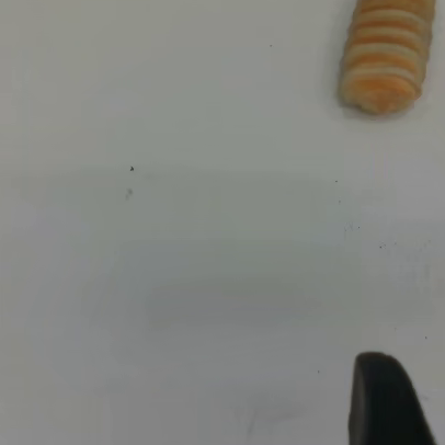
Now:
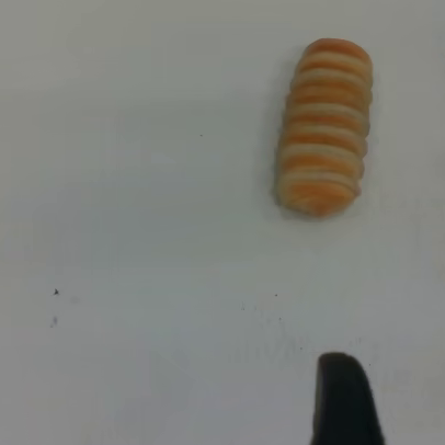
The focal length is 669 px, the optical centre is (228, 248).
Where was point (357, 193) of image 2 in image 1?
[419, 93]
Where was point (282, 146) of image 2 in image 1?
[347, 50]
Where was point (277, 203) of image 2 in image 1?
[341, 104]
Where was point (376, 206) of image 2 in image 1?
[436, 110]
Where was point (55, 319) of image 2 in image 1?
[130, 192]
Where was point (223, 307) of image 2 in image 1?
[286, 190]
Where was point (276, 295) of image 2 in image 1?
[337, 182]
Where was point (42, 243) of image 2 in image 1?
[121, 129]
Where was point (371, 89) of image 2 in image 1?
[434, 6]
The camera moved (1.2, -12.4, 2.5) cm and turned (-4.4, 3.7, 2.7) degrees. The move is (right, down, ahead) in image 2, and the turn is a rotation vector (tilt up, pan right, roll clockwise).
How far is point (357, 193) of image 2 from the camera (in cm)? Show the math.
Match in image 1: (419, 93)
Lens distortion: small
Without the rotation = (419, 93) rotated by (4.4, -3.7, -2.7) degrees = (368, 33)
Disparity in y = 33 - 193 = -160 px
Pixels from centre = 33 - 248 = -215 px
Depth = (focal length * move down - pixels from centre * move ahead) / disparity = (669 * (-12.4) - (-215) * 2.5) / (-160) = (-8295.6 - (-537.5)) / (-160) = -7758.1 / (-160) = 48.5 cm
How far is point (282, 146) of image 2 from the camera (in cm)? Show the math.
Match in image 1: (347, 50)
Lens distortion: small
Without the rotation = (347, 50) rotated by (4.4, -3.7, -2.7) degrees = (295, -10)
Disparity in y = -10 - 146 = -156 px
Pixels from centre = -10 - 248 = -258 px
Depth = (focal length * move down - pixels from centre * move ahead) / disparity = (669 * (-12.4) - (-258) * 2.5) / (-156) = (-8295.6 - (-645)) / (-156) = -7650.6 / (-156) = 49.0 cm
